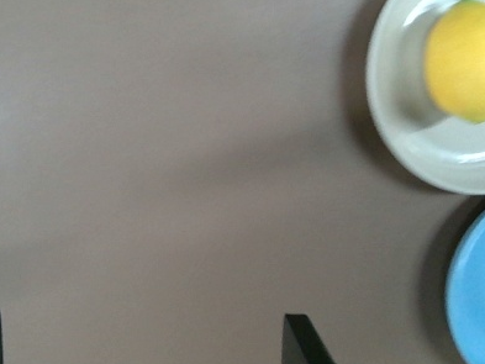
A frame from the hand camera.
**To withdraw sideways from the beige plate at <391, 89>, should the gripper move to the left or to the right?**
left

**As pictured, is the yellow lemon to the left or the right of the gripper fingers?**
right

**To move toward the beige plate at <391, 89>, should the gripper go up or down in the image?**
up

